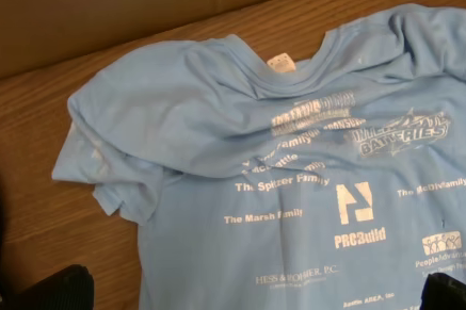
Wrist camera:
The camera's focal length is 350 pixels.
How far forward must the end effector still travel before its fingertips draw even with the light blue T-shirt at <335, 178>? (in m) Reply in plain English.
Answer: Measured along the approach axis, the fingertips are short of the light blue T-shirt at <335, 178> by 0.253 metres.
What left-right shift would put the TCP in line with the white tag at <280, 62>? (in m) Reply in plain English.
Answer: Centering the tool tip on the white tag at <280, 62> calls for a sideways translation of 0.023 metres right.
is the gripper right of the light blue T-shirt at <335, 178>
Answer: no
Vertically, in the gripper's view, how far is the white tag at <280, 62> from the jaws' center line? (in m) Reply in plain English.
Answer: In the tool frame, the up-or-down offset from the tool line to the white tag at <280, 62> is 0.006 metres up.
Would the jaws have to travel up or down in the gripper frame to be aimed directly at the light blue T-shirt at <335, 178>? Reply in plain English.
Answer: In gripper coordinates, the vertical direction toward the light blue T-shirt at <335, 178> is down.
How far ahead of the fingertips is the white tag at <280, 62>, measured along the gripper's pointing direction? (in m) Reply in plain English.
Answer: Along the tool axis, the white tag at <280, 62> sits beyond the tool tip by 0.307 metres.
